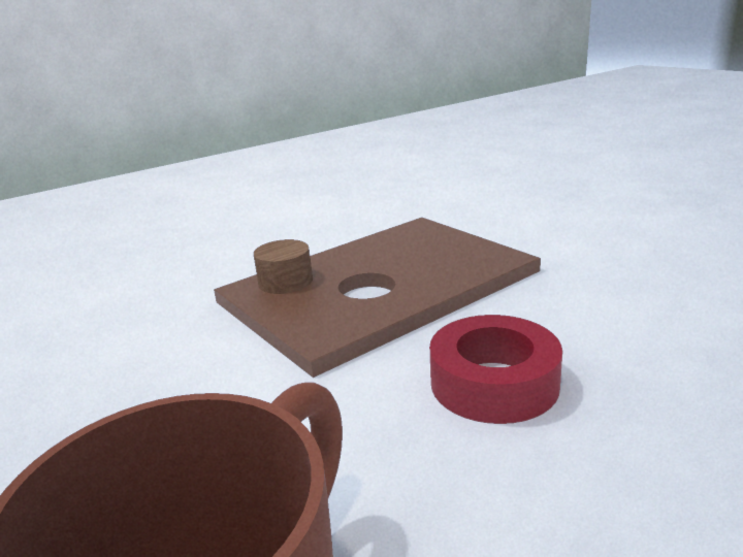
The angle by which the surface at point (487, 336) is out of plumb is 0°.
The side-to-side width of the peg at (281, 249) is 1.2 inches.
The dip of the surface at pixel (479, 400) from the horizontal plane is 90°.
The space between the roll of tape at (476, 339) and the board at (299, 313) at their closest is 1.2 inches.
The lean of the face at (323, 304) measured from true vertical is 90°.
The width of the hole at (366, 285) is 1.3 inches.
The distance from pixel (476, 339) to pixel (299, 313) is 3.8 inches.
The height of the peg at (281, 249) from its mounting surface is 0.8 inches.
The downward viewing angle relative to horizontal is 25°.
